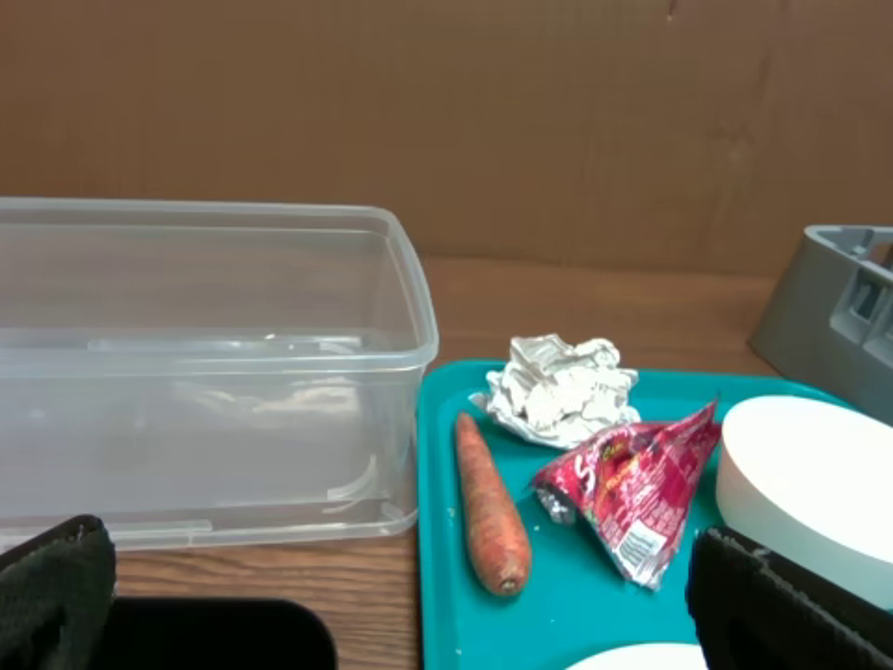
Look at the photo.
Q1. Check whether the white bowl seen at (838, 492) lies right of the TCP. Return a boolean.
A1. True

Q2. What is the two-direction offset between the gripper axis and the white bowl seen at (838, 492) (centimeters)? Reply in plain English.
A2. Go 21.2 centimeters to the right and 12.4 centimeters down.

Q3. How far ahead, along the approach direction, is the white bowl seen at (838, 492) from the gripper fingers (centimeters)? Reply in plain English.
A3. That'd be 15.9 centimeters.

